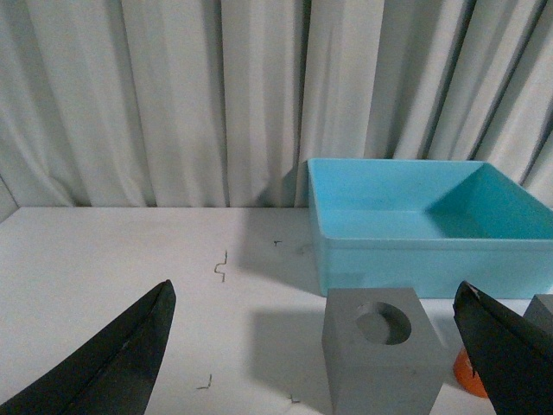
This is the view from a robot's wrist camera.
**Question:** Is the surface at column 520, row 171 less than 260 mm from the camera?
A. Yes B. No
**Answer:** B

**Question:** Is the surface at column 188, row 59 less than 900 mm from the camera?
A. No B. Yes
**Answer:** B

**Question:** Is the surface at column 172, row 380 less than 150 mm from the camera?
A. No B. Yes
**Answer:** A

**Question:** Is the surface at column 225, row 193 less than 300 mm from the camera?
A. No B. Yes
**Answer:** A

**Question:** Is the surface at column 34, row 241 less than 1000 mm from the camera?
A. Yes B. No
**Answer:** A

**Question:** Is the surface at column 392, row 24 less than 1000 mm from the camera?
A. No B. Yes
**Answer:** B

